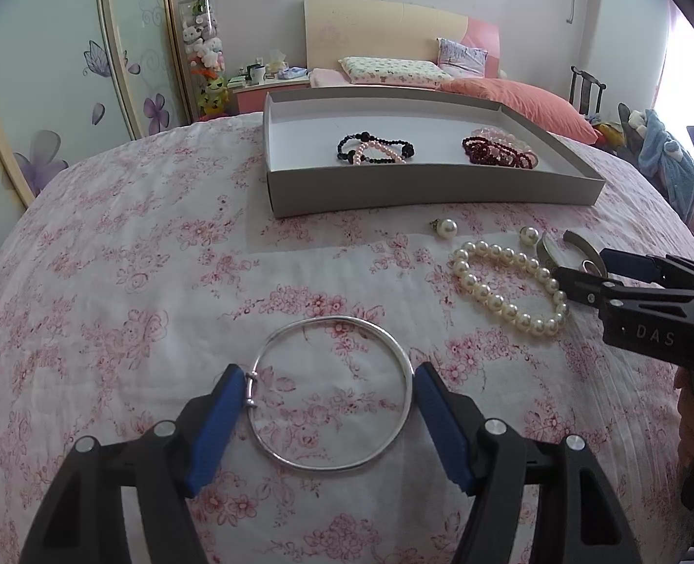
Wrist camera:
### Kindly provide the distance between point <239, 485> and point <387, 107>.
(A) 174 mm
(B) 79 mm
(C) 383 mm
C

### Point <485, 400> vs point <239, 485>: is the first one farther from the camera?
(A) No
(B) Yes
B

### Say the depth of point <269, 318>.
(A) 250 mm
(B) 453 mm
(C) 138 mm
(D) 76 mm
C

